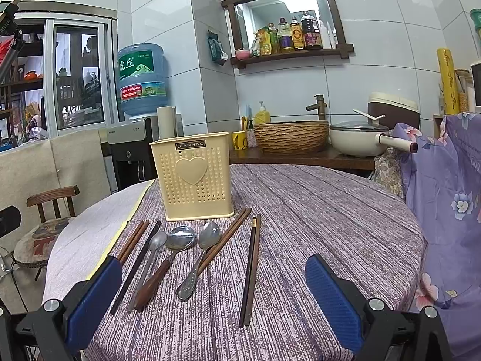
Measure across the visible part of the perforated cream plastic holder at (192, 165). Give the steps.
Actual span ≈ 12.9 cm
Opposite edges: (159, 179), (229, 174)
Span in the image = √((229 - 159)² + (179 - 174)²) = 70 px
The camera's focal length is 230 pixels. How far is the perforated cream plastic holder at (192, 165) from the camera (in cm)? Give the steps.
Distance from the camera = focal length · actual span / span in the image = 230 · 12.9 / 70 = 42.4 cm
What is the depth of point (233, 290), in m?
0.23
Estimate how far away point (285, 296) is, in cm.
21.2
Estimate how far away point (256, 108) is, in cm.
136.6
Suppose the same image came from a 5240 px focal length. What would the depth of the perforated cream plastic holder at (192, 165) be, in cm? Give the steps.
Distance from the camera = focal length · actual span / span in the image = 5240 · 12.9 / 70 = 965.7 cm
